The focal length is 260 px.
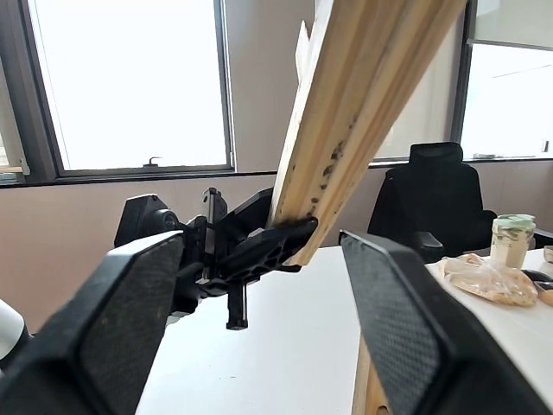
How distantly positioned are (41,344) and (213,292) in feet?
0.493

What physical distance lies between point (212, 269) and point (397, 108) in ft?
0.479

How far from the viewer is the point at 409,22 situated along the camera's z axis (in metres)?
0.091

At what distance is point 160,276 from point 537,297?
0.803 metres

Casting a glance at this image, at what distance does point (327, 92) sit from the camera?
10.7cm

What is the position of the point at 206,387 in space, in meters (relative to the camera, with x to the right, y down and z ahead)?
(-0.097, 0.251, 0.400)

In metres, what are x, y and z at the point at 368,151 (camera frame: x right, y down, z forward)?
(0.046, -0.034, 0.125)

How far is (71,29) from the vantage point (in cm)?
112.9

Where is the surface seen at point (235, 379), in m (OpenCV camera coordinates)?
(-0.055, 0.245, 0.414)

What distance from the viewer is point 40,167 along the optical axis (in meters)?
1.195

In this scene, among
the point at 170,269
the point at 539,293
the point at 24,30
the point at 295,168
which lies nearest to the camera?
the point at 170,269

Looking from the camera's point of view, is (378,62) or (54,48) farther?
(54,48)

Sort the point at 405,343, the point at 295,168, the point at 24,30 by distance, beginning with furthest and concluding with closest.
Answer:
the point at 24,30
the point at 295,168
the point at 405,343

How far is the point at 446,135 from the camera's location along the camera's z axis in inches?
64.59

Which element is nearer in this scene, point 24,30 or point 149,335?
point 149,335

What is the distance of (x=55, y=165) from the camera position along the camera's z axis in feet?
4.018

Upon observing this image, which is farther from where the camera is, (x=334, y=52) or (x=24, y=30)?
(x=24, y=30)

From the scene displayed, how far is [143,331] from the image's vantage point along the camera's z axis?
0.073 metres

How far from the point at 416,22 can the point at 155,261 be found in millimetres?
120

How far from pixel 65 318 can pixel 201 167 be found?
136.8 cm

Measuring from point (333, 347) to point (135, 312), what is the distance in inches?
18.33

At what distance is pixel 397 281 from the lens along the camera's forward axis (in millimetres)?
64

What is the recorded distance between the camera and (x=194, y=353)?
46.6cm
